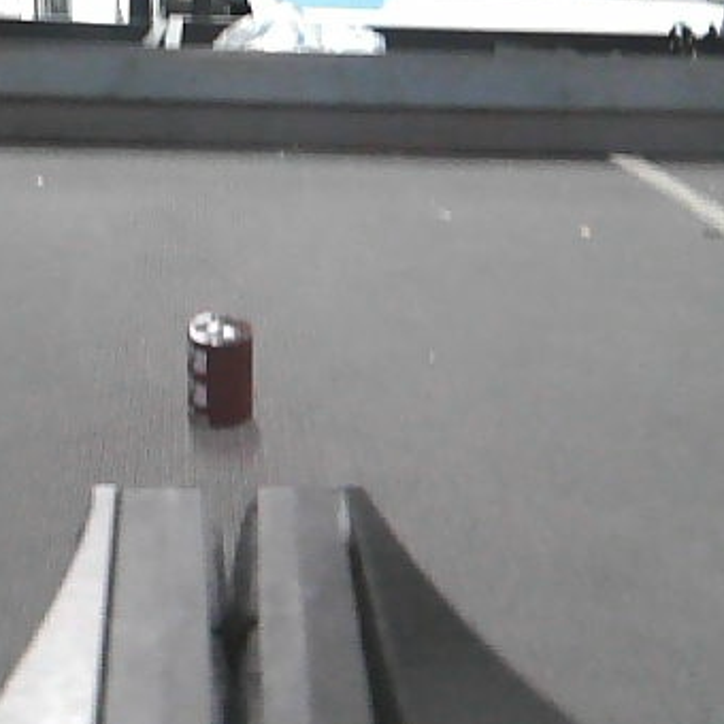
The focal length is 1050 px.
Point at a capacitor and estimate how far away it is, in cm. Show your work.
Position in the image: (220, 369)
Opposite edges: (220, 316), (220, 426)
Size in the image = 426 − 316 = 110 px
Real size ≈ 4.8 cm
Distance from the camera = focal length × real size / size in the image = 1050 × 4.8 / 110 = 45.8 cm
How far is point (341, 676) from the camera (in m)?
0.087
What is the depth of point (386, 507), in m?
0.407
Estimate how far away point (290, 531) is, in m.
0.105
